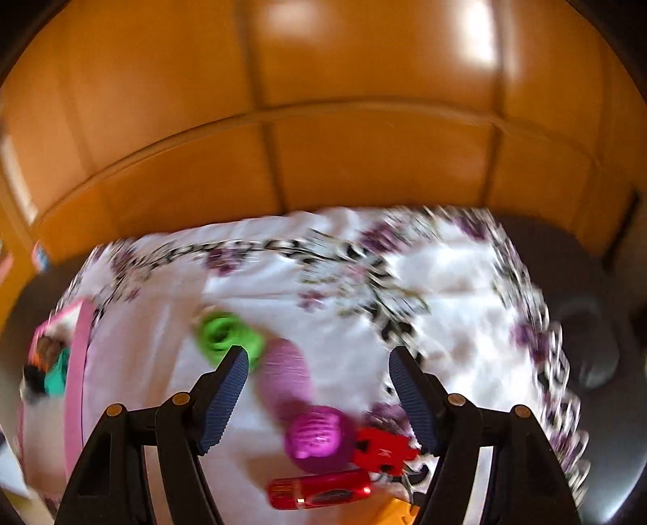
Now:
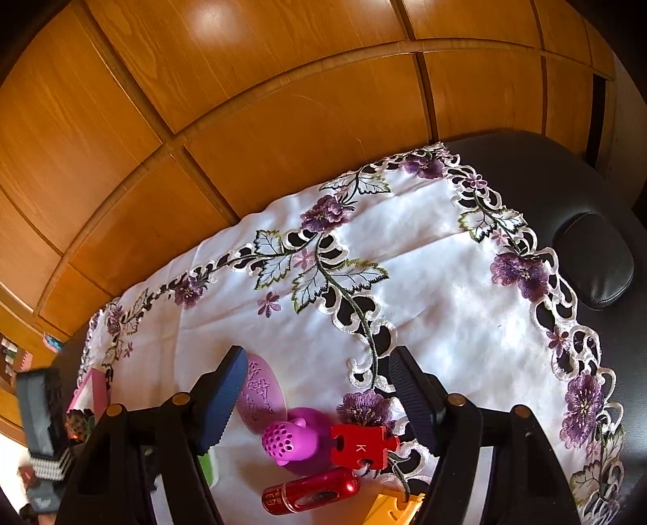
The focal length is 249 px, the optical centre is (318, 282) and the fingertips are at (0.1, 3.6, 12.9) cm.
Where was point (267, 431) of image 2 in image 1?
[292, 421]
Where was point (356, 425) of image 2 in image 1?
[380, 432]
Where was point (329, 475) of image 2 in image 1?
[345, 475]
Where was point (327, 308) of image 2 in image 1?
[371, 322]
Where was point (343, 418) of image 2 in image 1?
[368, 424]
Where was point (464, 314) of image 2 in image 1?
[484, 360]
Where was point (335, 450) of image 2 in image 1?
[359, 451]
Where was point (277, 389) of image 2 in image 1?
[310, 382]
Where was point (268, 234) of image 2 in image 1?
[322, 237]
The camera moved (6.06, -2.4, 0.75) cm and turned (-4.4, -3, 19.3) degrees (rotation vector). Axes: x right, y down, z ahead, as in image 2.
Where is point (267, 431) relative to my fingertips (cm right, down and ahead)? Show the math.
In image 1: (292, 421)
Lens distortion: too large to triangulate
Depth by eye ≈ 14.3 cm
Right of the camera ≈ -3.4 cm
Down from the camera ≈ 10.0 cm
Offset = (right, down, depth) - fingertips = (-3.4, 10.0, 14.3) - (0.1, 3.6, 12.9) = (-3.5, 6.4, 1.4) cm
Between the fingers? no
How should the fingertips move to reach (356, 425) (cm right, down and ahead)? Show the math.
In image 1: (380, 432)
Lens distortion: too large to triangulate
Depth by eye ≈ 14.6 cm
Right of the camera ≈ 2.6 cm
Down from the camera ≈ 9.7 cm
Offset = (right, down, depth) - fingertips = (2.6, 9.7, 14.6) - (0.1, 3.6, 12.9) = (2.5, 6.1, 1.7) cm
Between the fingers? no
